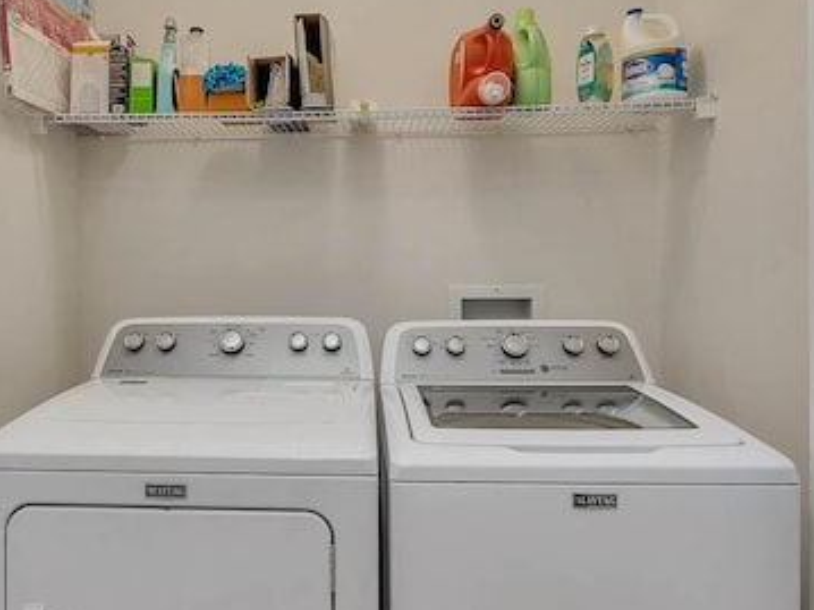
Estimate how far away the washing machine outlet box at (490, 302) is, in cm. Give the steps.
Opposite edges: (451, 302), (541, 302)
True span ≈ 29.6 cm
Span in pixels = 541 - 451 = 90 px
Focal length ≈ 660 px
Depth = focal length · true span / span in pixels = 660 · 29.6 / 90 = 217.1 cm
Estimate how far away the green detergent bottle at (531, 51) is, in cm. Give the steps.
Opposite edges: (529, 7), (533, 107)
True span ≈ 29.3 cm
Span in pixels = √((533 - 529)² + (107 - 7)²) = 100 px
Depth = focal length · true span / span in pixels = 660 · 29.3 / 100 = 193.4 cm
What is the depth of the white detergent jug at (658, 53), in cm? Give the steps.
Opposite edges: (641, 7), (641, 100)
True span ≈ 25.5 cm
Span in pixels = 100 - 7 = 93 px
Depth = focal length · true span / span in pixels = 660 · 25.5 / 93 = 181.0 cm
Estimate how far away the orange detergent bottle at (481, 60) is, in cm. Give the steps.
Opposite edges: (494, 12), (494, 108)
True span ≈ 27.7 cm
Span in pixels = 108 - 12 = 96 px
Depth = focal length · true span / span in pixels = 660 · 27.7 / 96 = 190.4 cm
